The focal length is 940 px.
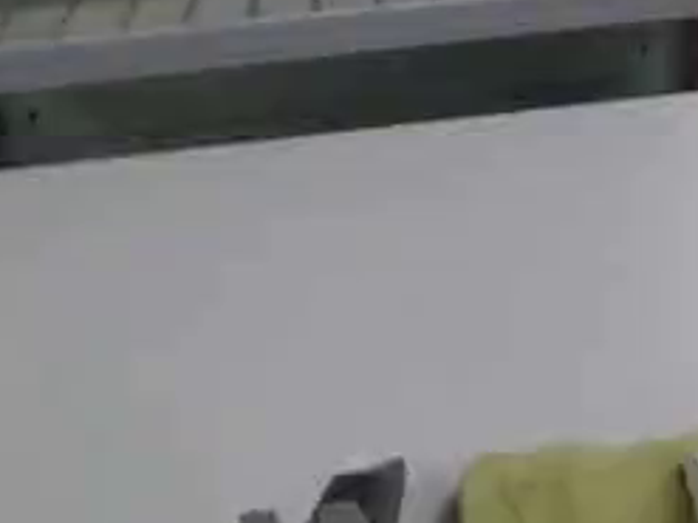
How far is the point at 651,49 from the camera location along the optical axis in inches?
47.95

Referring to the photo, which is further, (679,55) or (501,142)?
(679,55)

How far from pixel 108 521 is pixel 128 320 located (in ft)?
0.30

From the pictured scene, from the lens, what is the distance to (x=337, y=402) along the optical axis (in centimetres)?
26.1

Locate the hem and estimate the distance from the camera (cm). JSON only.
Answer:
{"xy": [563, 507], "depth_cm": 20.9}

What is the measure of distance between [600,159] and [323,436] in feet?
0.62

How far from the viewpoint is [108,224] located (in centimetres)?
37.6

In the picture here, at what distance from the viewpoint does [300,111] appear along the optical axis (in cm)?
122.3

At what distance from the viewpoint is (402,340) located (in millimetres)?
283

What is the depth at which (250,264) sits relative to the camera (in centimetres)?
33.5

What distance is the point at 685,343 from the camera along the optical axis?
262 mm

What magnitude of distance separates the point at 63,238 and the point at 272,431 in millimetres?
153

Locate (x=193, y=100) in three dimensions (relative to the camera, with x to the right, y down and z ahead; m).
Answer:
(-0.188, -0.201, 1.209)

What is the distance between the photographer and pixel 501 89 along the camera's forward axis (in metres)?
1.23

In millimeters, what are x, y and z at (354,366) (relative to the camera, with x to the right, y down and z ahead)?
(3, 30, 274)

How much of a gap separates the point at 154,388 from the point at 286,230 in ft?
0.31

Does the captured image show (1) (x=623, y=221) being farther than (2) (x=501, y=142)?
No

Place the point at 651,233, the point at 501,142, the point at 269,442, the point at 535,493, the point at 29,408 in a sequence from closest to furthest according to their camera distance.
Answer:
1. the point at 535,493
2. the point at 269,442
3. the point at 29,408
4. the point at 651,233
5. the point at 501,142
